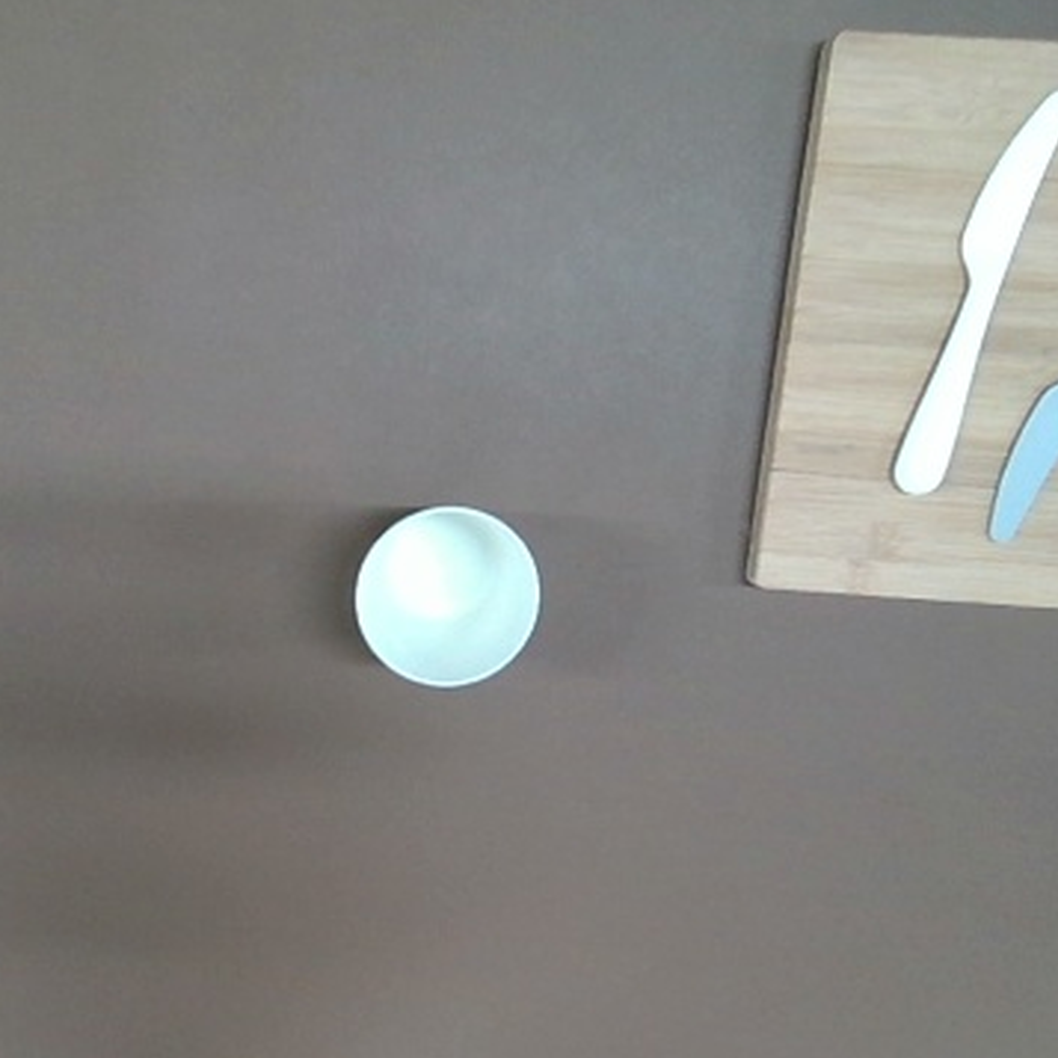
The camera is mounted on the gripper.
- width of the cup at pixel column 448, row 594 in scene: 7.7 cm
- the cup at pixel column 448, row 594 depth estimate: 55.3 cm
